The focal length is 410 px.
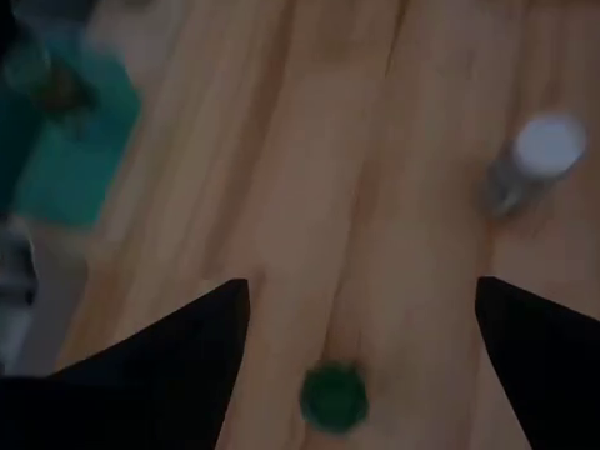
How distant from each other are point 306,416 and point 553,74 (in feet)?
1.39

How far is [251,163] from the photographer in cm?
44.4

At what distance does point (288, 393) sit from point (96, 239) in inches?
10.22

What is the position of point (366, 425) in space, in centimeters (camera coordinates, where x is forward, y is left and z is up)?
(35.2, -6.0, -17.8)

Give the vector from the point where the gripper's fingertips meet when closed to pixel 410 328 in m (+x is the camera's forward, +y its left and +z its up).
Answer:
(0.261, -0.086, -0.076)

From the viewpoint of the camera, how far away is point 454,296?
1.219 ft

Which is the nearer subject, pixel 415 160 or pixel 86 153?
pixel 415 160

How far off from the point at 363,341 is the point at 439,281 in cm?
9.2

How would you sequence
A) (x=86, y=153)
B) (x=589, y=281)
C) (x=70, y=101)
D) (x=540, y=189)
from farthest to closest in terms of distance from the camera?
(x=86, y=153) → (x=70, y=101) → (x=589, y=281) → (x=540, y=189)

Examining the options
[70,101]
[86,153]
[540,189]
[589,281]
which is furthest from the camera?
[86,153]

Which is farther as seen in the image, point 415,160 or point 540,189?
point 415,160

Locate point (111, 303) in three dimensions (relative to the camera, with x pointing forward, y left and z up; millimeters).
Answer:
(423, 191, -80)

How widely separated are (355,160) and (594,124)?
25.0 cm

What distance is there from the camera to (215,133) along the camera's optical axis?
462mm

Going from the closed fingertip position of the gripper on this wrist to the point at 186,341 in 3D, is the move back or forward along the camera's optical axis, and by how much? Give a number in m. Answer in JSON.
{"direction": "back", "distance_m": 0.038}

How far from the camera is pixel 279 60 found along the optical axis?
47.7cm

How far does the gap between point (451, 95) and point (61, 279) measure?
437 mm

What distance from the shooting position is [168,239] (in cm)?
43.4

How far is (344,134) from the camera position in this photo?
0.44 m

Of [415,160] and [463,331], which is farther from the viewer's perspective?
[415,160]

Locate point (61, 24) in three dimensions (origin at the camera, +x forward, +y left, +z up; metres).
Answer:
(0.504, 0.285, 0.241)

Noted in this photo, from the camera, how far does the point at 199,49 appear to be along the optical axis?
0.50 meters

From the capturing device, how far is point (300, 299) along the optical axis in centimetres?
39.4

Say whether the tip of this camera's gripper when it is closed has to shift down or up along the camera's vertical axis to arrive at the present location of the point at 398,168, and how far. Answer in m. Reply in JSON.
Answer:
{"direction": "up", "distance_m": 0.079}

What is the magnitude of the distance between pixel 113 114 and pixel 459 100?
377 millimetres

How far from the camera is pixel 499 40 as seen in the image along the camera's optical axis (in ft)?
1.44

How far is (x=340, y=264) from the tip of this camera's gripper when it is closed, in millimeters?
290
